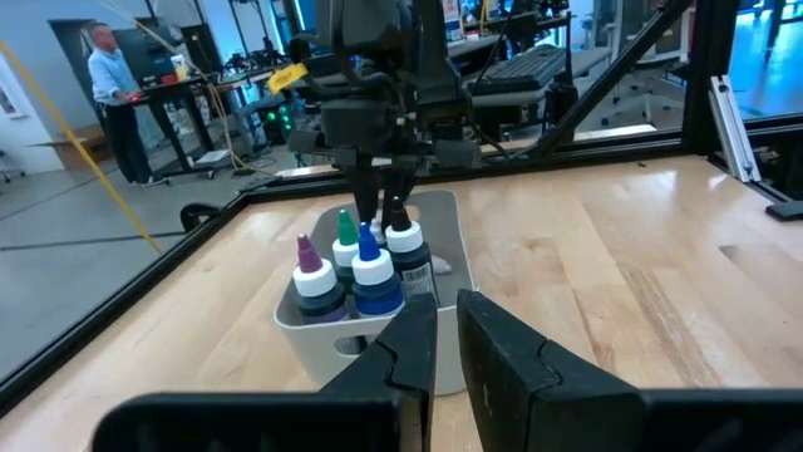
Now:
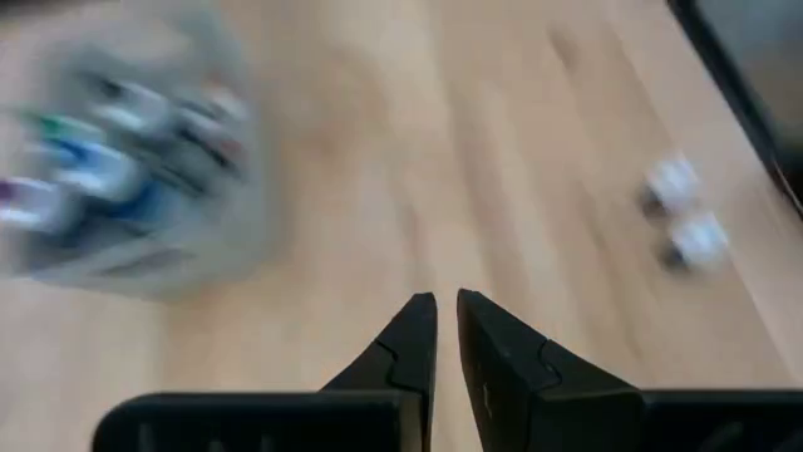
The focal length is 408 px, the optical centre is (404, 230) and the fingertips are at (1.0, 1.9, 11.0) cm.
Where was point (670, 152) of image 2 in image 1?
out of view
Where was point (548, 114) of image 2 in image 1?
[721, 288]
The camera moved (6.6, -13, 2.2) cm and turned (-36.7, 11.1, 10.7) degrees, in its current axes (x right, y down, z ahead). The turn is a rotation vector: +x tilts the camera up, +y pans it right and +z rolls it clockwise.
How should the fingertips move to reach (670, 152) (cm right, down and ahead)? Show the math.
Same point in image 1: out of view, so can't triangulate
Depth ≈ 27.5 cm
Right of the camera ≈ 18.2 cm
Down from the camera ≈ -5.3 cm
From the fingertips = (right, down, depth) - fingertips = (18.2, -5.3, 27.5) - (1.0, 1.9, 11.0) = (17.2, -7.2, 16.5) cm
Would the fingertips close on that exact spot? no
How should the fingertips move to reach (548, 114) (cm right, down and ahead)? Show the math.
Same point in image 1: (721, 288)
Lens distortion: small
Corrected for the turn = (721, 288) rotated by (36.7, -11.1, -10.7) degrees = (628, -41)
Disparity in y = -41 - 114 = -155 px
Pixels from centre = -41 - 230 = -271 px
Depth = (focal length × move down - pixels from centre × move ahead) / disparity = (408 × (-13) - (-271) × 2.2) / (-155) = (-5304 - (-596.2)) / (-155) = -4707.8 / (-155) = 30.4 cm
Right of the camera = (x - centre x) × depth / focal length = (548 - 404) × 30.4 / 408 = 10.7 cm
Down from the camera = (y - centre y) × depth / focal length = (114 - 230) × 30.4 / 408 = -8.6 cm
From the fingertips = (right, down, depth) - fingertips = (10.7, -8.6, 30.4) - (1.0, 1.9, 11.0) = (9.7, -10.5, 19.4) cm
Would the fingertips close on that exact spot? no
